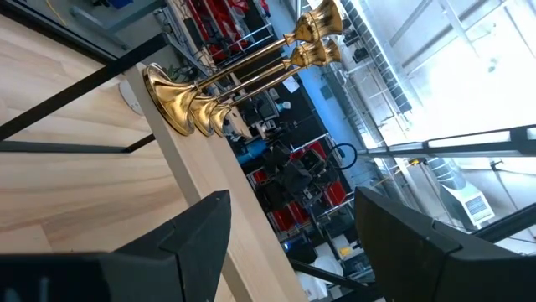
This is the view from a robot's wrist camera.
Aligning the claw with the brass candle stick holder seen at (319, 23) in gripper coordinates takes 3 centimetres right and 8 centimetres up.
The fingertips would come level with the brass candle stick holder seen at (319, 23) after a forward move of 15 centimetres.
